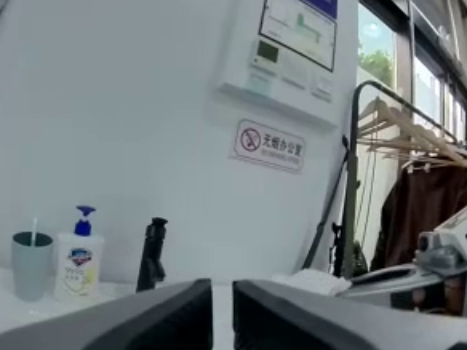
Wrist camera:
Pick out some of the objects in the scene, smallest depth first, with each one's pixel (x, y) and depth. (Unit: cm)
white soap pump bottle: [80, 251], 40.7 cm
black faucet: [152, 270], 41.9 cm
metal clothes rack: [344, 259], 66.9 cm
no smoking sign: [253, 143], 69.9 cm

